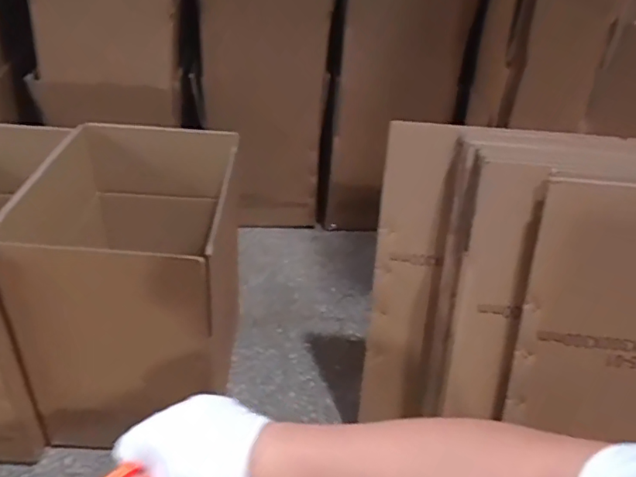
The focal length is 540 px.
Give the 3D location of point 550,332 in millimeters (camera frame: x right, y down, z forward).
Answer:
(329, 133, 776)

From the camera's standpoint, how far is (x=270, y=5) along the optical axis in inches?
61.93

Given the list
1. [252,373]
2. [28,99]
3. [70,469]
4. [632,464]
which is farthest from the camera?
[28,99]

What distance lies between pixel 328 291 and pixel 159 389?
0.550 meters

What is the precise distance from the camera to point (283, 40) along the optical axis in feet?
4.604

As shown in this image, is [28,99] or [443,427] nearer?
[443,427]

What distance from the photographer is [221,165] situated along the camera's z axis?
1092 mm

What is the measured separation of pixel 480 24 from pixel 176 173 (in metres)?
0.833

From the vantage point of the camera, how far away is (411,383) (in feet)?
3.040

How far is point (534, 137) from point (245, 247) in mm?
771

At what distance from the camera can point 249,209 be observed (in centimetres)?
155.5

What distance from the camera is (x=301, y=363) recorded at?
1.158 m

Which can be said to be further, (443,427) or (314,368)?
(314,368)

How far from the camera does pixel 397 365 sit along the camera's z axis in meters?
0.929

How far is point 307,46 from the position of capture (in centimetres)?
134.4

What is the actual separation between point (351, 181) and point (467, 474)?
1216 millimetres

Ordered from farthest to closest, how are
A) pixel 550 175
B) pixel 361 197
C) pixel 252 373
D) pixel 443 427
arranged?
pixel 361 197, pixel 252 373, pixel 550 175, pixel 443 427

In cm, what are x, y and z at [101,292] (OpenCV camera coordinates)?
(-30.6, 7.6, 75.7)

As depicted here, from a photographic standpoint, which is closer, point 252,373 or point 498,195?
point 498,195

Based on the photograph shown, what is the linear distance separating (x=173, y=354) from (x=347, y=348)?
45.1cm

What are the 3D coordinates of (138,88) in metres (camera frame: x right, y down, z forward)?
(-0.418, -0.348, 1.243)

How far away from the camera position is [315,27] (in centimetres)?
131.8

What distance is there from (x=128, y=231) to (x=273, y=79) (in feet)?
1.864
